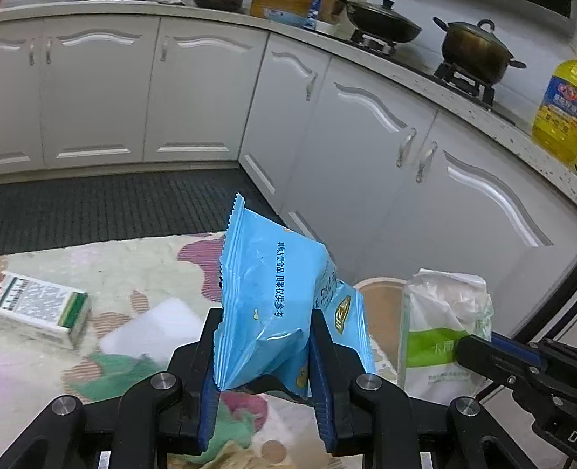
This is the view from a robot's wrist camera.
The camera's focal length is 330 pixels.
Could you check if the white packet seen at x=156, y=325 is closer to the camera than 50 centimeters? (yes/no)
yes
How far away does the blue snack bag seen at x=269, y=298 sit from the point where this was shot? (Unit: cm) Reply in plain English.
The blue snack bag seen at x=269, y=298 appears at a camera distance of 10.7 centimeters.
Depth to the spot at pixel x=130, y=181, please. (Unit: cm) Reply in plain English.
The z-distance from the camera to the spot at pixel x=130, y=181 is 133.1 centimeters.
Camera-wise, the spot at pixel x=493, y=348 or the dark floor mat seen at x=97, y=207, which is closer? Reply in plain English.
Between the dark floor mat seen at x=97, y=207 and the spot at pixel x=493, y=348, the nearer to the camera turns out to be the spot at pixel x=493, y=348.
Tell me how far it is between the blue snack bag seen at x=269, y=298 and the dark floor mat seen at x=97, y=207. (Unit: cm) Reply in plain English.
The estimated distance from the dark floor mat seen at x=97, y=207 to the blue snack bag seen at x=269, y=298 is 127.4 centimeters.
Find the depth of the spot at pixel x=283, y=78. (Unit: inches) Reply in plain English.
From where the picture was taken, the spot at pixel x=283, y=78 is about 47.3 inches away.
